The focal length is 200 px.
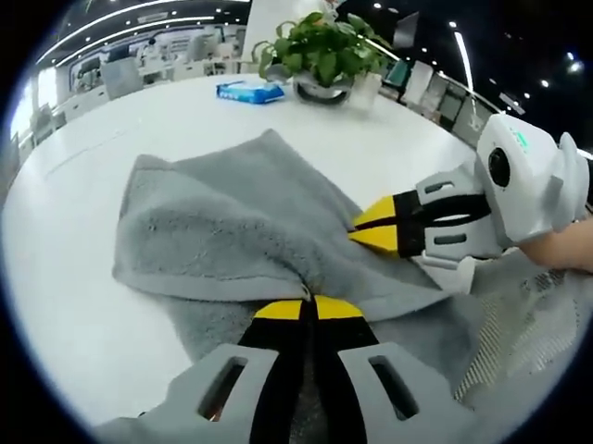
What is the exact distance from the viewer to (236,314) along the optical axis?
0.324 ft

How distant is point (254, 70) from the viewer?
2.479m

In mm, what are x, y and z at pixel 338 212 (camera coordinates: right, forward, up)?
(31, 178, 3)

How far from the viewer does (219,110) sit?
0.348 m

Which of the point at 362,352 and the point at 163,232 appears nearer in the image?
the point at 362,352

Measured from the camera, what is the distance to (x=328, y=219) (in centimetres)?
17.1

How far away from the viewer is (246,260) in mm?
118

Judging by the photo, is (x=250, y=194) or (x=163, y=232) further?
(x=250, y=194)

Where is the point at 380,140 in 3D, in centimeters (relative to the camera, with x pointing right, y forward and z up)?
(16.9, 39.2, 16.9)

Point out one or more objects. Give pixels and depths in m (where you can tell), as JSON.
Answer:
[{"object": "white round table", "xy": [83, 306]}, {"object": "blue packet", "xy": [251, 90], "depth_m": 0.392}, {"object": "grey terry towel", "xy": [232, 230], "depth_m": 0.122}, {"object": "potted plant", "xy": [320, 51], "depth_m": 0.361}]

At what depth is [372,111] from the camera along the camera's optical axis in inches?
24.74

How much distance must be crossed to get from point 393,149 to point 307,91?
30.8cm

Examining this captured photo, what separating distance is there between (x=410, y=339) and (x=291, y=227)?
0.123 metres

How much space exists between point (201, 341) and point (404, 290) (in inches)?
5.53

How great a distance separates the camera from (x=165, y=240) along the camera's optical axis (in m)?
0.106

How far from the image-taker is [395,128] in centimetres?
52.8

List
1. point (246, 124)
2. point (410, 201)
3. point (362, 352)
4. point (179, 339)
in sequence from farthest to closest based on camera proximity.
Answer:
point (246, 124), point (410, 201), point (179, 339), point (362, 352)

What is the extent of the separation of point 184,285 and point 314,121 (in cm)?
38.0
